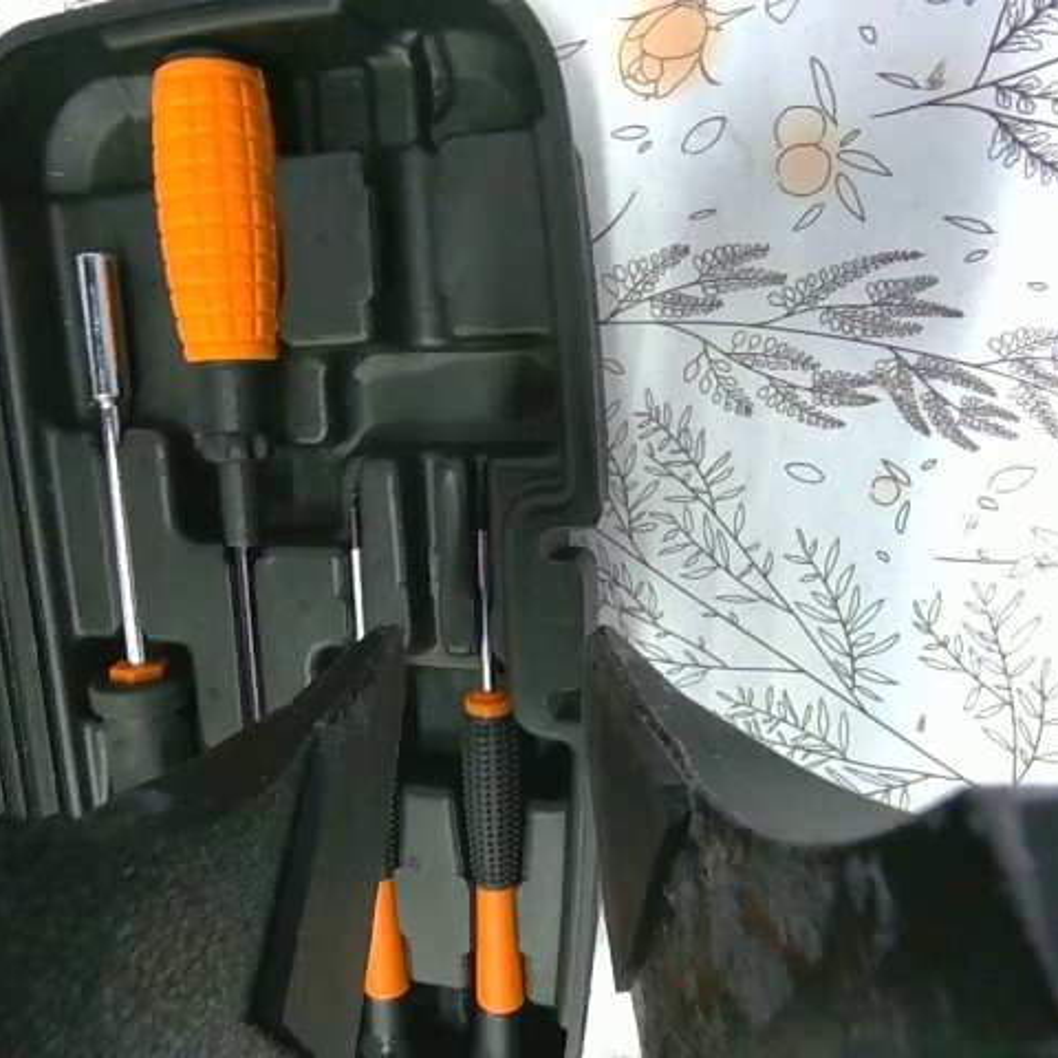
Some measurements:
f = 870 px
Does a rightward nudge carry the orange handle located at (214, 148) toward the centre or away from the centre of the image?
Toward the centre
If someone looks at a mirrored copy of this photo, which side, right or left, should they search for the orange handle?
Right
